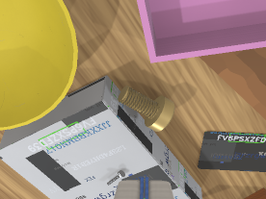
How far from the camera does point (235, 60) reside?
0.358 meters

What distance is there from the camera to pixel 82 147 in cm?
38.5

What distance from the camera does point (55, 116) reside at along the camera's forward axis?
0.380m

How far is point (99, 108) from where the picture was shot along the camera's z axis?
1.166 ft

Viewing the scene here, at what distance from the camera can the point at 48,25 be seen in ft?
1.087

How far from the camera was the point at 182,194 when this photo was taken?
0.422 metres

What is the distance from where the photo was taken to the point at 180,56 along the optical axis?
0.326 m
